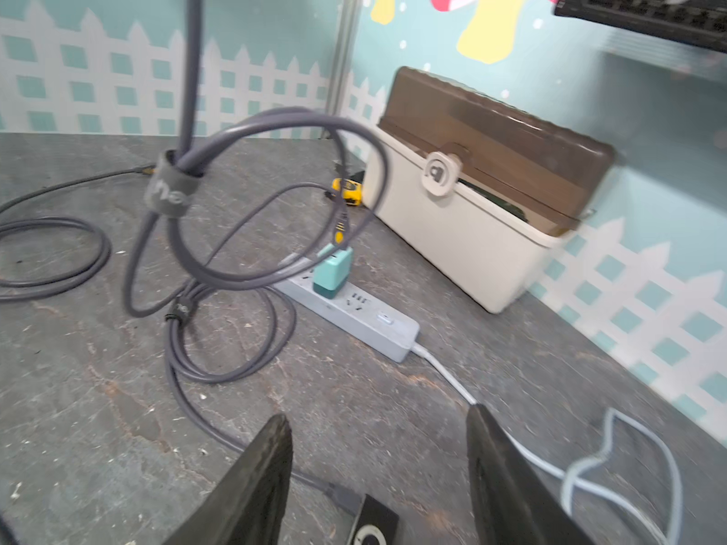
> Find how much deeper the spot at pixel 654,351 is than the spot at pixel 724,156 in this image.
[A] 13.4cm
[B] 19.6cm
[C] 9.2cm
C
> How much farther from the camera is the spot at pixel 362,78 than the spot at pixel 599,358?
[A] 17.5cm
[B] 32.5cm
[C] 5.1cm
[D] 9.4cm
B
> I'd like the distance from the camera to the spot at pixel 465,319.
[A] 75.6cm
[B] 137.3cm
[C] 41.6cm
C
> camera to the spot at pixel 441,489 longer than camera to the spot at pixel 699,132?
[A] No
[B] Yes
A
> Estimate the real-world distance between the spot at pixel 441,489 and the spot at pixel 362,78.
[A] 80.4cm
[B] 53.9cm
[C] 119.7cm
A
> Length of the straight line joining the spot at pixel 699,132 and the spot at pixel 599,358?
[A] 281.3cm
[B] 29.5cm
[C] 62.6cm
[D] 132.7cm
B
